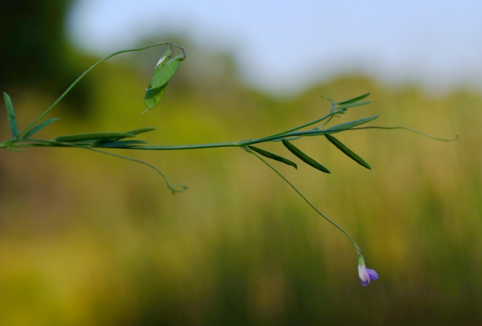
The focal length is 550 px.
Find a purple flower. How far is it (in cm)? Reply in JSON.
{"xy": [365, 272], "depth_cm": 12.1}
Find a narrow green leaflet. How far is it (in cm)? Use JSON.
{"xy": [92, 136], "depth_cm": 9.6}
